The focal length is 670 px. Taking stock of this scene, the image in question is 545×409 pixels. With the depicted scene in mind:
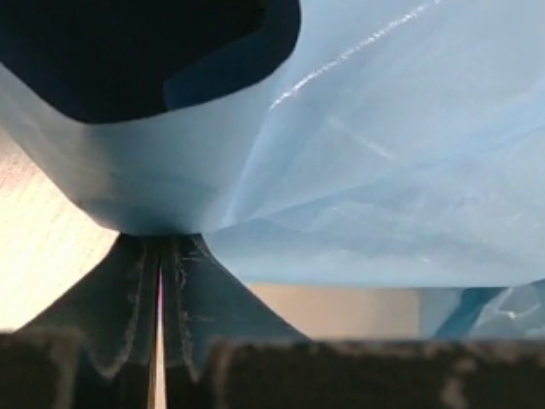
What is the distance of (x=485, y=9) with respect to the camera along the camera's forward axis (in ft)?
0.469

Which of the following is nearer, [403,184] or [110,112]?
[110,112]

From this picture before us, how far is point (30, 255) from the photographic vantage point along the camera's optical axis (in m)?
0.158

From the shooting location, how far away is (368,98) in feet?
0.477

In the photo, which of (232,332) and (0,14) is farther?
(0,14)

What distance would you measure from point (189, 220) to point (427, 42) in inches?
2.55

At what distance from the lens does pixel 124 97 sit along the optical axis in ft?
0.484

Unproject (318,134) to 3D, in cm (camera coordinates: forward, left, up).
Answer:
(14.4, -1.0, 1.5)

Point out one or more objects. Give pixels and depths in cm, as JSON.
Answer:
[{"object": "light blue tissue paper", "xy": [439, 66], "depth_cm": 14.6}]

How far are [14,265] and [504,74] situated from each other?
0.396 ft

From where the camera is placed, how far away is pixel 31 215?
0.153 m

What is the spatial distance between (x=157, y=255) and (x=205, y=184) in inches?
0.57

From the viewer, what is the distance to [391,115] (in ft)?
0.490

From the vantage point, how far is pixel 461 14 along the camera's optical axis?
0.142 metres

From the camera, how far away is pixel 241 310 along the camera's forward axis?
89 millimetres

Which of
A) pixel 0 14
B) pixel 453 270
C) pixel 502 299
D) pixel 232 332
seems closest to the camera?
pixel 232 332

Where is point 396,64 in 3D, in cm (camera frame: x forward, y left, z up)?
(14.3, -2.6, 3.0)
